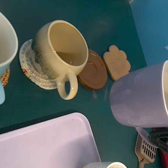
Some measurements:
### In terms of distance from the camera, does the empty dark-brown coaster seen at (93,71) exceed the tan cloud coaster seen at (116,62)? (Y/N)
N

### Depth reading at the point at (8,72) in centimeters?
32.9 cm.

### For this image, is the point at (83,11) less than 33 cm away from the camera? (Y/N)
N

